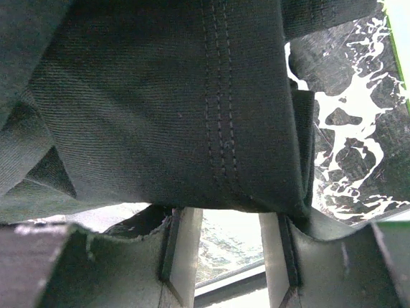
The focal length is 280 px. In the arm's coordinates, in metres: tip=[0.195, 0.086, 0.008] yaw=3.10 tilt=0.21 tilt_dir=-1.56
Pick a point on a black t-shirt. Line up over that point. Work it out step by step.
Black t-shirt: at (180, 92)
Spot straight below the gripper: (228, 170)
Offset right in the picture ≈ -0.012 m
Offset up in the picture ≈ 0.069 m
Picture right, in the arm's axes = (cos(yaw), sin(yaw)) = (cos(3.10), sin(3.10)) = (-0.999, 0.042)
Picture up, in the arm's axes = (-sin(yaw), cos(yaw)) = (-0.042, -0.999)
Move = offset right × picture right + offset up × picture up = -0.012 × (-0.999, 0.042) + 0.069 × (-0.042, -0.999) = (0.009, -0.069) m
New position = tip + move = (0.195, 0.086) + (0.009, -0.069) = (0.204, 0.017) m
Length of the move = √(0.009² + (-0.069)²) = 0.070 m
Lined up before moving (within 0.02 m)? 0.070 ≥ 0.02, so no
